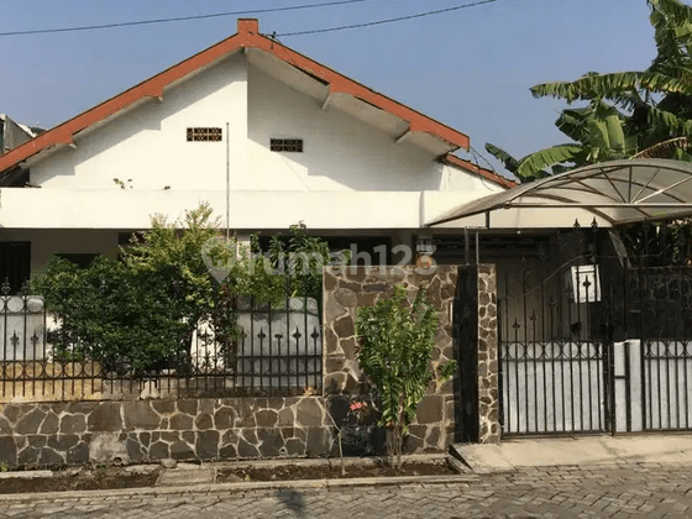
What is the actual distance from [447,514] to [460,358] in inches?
111

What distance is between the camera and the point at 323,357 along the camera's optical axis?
935cm

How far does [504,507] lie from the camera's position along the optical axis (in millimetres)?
7342

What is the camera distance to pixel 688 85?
49.8 feet

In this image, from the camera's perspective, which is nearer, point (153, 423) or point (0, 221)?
point (153, 423)

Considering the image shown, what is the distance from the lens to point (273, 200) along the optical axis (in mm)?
14952

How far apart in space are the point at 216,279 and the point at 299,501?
3572 mm

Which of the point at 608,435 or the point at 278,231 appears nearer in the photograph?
the point at 608,435

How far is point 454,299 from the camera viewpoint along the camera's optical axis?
972cm

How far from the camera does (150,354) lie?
909cm

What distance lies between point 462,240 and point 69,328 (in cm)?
1082

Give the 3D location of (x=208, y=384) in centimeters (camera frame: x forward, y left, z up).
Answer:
(928, 166, -151)

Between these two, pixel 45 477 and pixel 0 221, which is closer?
pixel 45 477

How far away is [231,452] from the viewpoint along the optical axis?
29.8 feet

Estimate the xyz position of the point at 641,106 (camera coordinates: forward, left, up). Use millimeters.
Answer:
(17587, -6614, 3414)

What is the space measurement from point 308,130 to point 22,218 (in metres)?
6.29

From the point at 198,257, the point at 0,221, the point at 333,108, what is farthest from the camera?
the point at 333,108

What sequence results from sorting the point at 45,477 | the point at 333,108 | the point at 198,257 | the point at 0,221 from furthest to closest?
1. the point at 333,108
2. the point at 0,221
3. the point at 198,257
4. the point at 45,477

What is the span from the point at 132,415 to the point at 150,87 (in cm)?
866

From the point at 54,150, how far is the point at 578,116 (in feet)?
37.8

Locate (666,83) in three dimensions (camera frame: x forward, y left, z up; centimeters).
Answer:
(1529, -622, 342)

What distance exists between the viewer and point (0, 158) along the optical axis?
15.0m

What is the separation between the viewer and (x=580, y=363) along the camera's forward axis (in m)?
9.76
